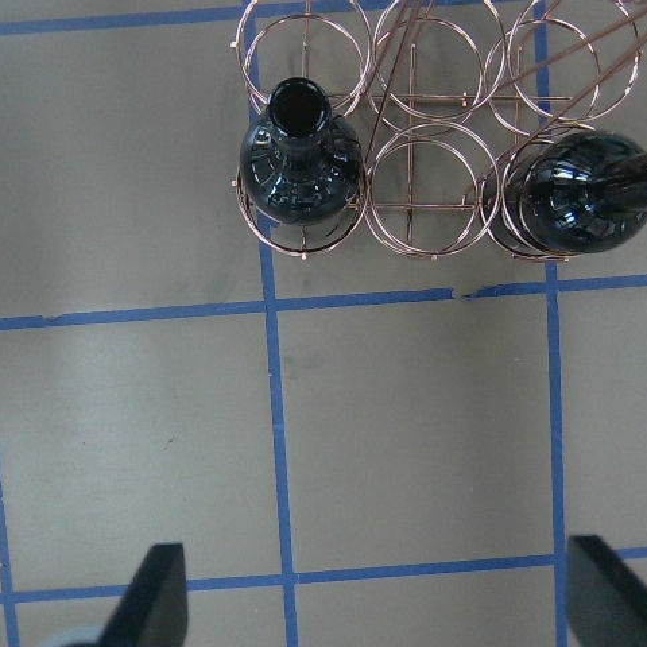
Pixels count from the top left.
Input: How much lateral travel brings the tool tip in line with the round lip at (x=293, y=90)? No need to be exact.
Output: left 26 millimeters
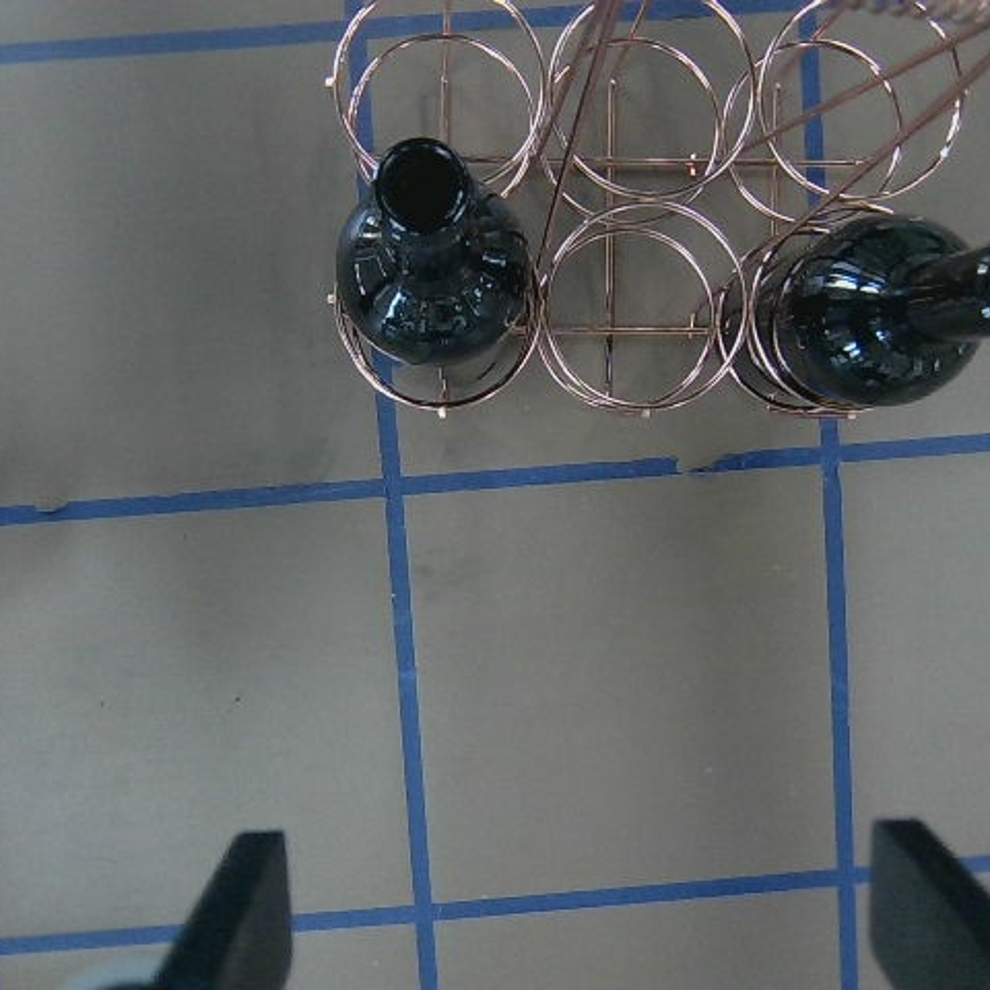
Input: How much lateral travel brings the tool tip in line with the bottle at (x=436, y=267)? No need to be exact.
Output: left 33 millimeters
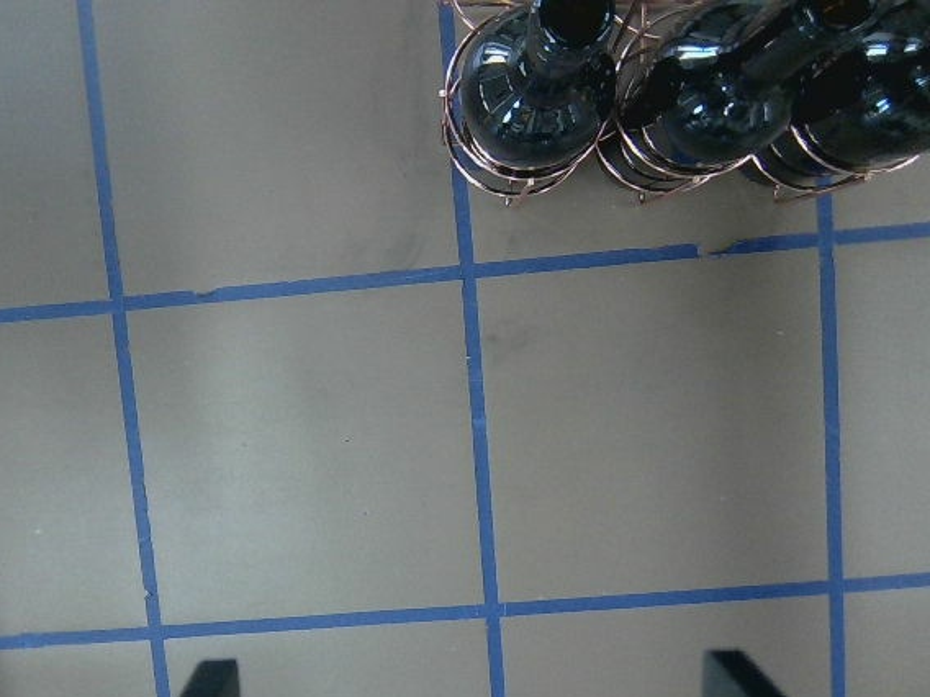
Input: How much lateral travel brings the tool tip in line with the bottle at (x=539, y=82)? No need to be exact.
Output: right 45 millimeters
